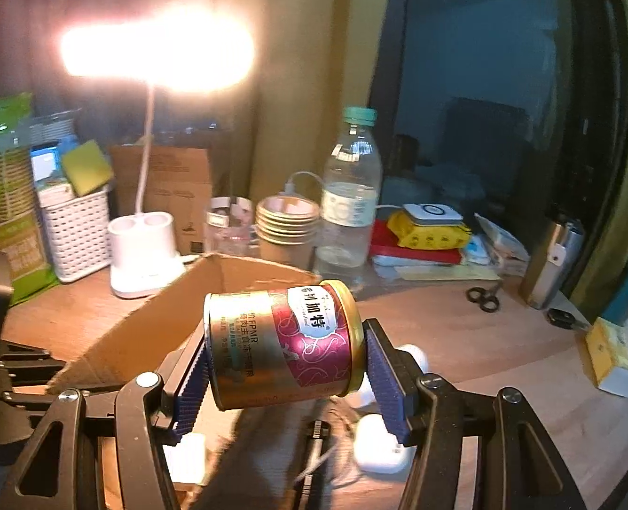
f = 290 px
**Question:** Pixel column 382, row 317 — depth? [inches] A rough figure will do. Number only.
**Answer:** 14

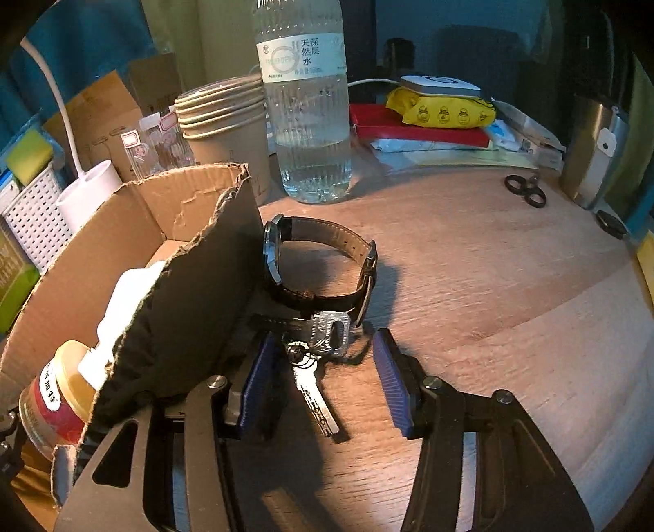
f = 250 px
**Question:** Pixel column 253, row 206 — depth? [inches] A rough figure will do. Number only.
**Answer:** 5

